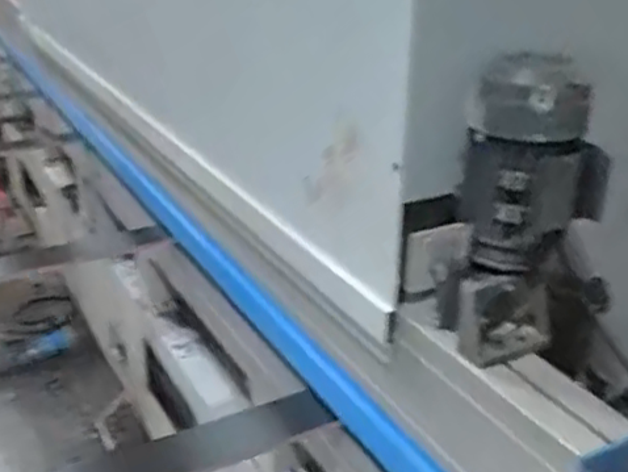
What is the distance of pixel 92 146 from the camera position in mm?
2736

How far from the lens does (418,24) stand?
30.42 inches

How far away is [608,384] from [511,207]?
1.196 feet

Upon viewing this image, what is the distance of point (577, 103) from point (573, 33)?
0.22 meters

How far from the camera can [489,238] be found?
31.79 inches

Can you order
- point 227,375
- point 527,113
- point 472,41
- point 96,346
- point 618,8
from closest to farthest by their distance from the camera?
point 527,113 → point 472,41 → point 618,8 → point 227,375 → point 96,346

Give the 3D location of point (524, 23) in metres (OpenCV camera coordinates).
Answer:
(0.232, -0.234, 0.876)

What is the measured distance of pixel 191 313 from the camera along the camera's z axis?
6.843 ft

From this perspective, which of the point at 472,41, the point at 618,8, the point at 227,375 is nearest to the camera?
the point at 472,41

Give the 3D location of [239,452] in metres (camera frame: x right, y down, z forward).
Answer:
(-0.099, 0.288, 1.040)

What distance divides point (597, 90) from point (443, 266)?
30.7 cm

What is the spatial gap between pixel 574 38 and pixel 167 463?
0.74 metres

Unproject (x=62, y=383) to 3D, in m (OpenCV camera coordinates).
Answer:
(-0.887, 0.519, 2.756)

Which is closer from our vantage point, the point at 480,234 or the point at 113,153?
the point at 480,234

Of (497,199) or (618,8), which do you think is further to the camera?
(618,8)

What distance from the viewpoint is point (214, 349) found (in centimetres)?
211.0

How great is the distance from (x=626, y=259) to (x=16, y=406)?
7.389 feet

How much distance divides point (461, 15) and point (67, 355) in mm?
2321

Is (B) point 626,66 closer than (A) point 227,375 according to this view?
Yes

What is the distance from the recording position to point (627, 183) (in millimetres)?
1097

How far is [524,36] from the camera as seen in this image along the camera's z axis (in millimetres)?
889

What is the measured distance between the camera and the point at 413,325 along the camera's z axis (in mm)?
936

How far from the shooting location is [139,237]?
1.81 m
